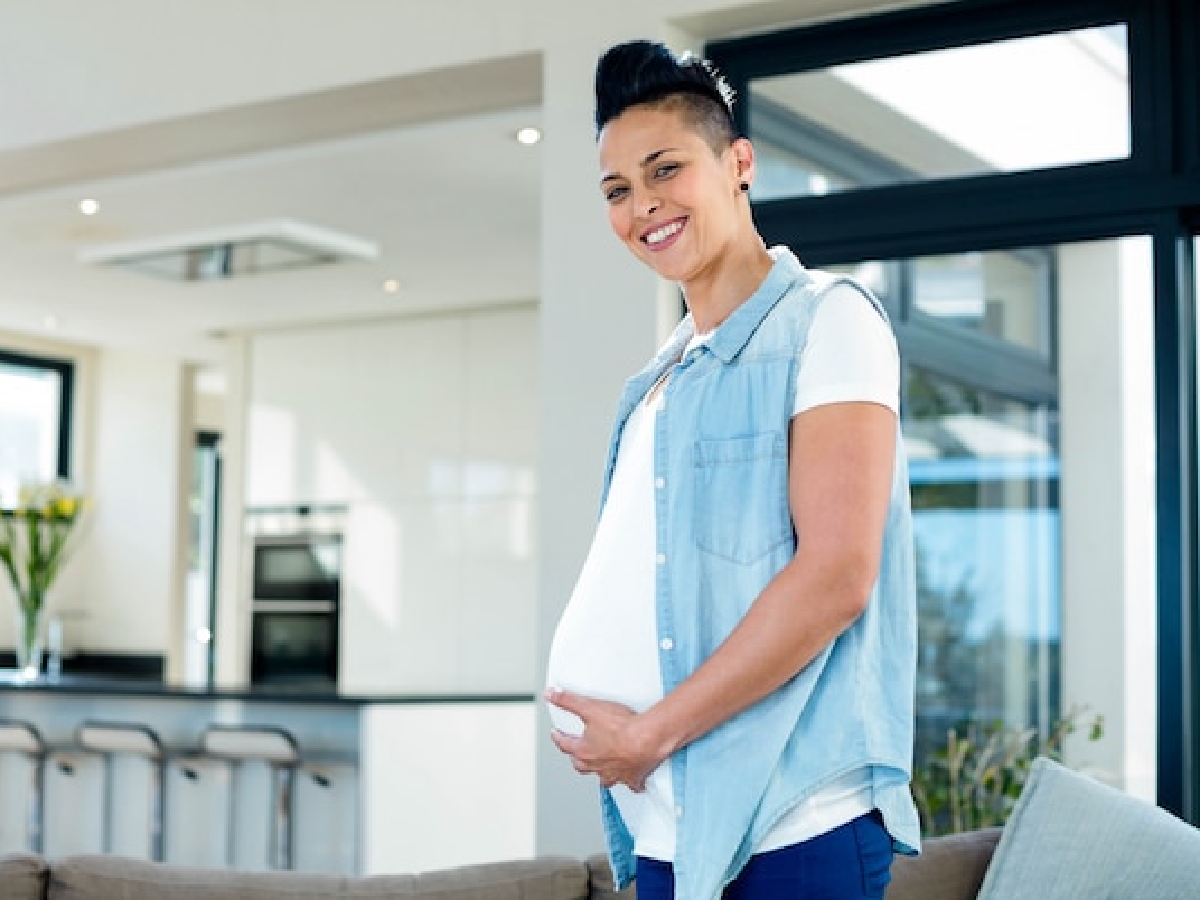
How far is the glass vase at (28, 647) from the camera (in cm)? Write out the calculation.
Edge pixels: (21, 608), (19, 681)
Physical size ~ 31.5 cm
Size in pixels = sqrt((21 - 19)**2 + (681 - 608)**2) = 73 px
Focal length ~ 1710 px
Depth = focal length * physical size / size in pixels = 1710 * 31.5 / 73 = 737.9 cm
